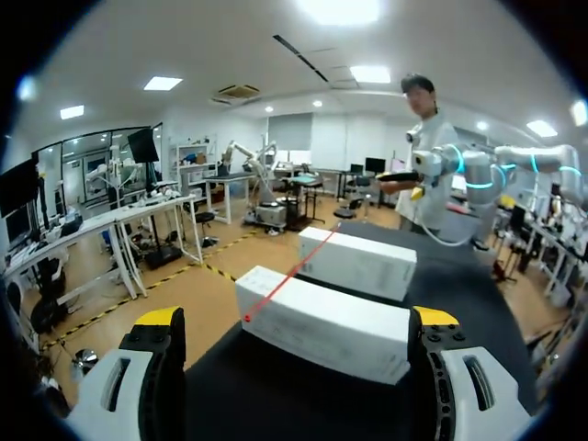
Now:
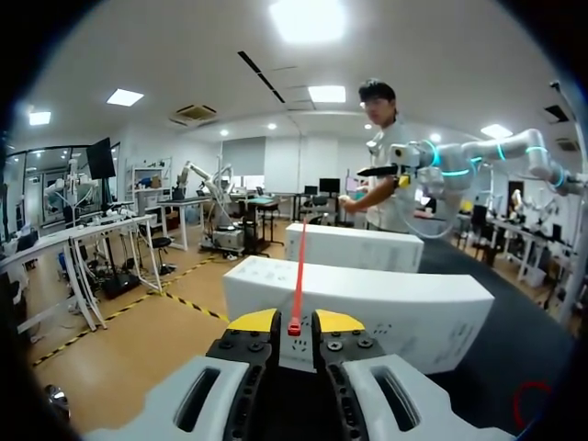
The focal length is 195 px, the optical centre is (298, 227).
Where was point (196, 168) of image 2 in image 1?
[240, 147]
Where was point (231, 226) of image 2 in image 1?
[274, 202]
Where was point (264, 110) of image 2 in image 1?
[307, 89]
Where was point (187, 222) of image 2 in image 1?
[232, 196]
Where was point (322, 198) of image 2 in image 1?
[366, 179]
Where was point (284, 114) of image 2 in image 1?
[328, 92]
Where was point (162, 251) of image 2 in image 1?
[205, 225]
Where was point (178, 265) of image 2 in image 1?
[221, 239]
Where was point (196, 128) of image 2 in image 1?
[240, 105]
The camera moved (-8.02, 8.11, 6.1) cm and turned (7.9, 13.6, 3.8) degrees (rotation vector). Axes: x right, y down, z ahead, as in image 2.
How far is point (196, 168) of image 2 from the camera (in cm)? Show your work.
In image 1: (240, 147)
Lens distortion: too large to triangulate
Depth by eye ≈ 230.9 cm
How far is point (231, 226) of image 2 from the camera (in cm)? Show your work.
In image 1: (274, 202)
Lens distortion: small
With the camera's turn undone = (274, 202) rotated by (-7.9, -13.6, -3.8) degrees = (224, 232)
Disparity in x = 224 − 231 = -7 px, too small to triangulate
Depth by eye ≈ 275.8 cm
